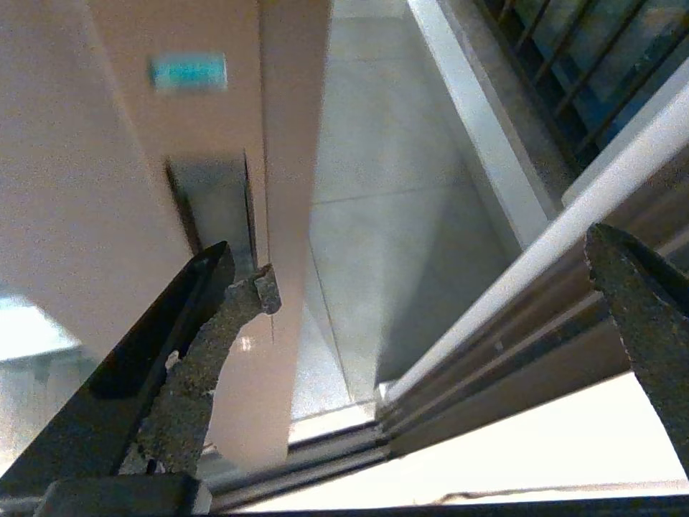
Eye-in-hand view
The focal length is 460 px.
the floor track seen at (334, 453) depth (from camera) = 1.1 m
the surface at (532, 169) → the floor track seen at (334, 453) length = 0.9 m
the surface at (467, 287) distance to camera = 1.3 m
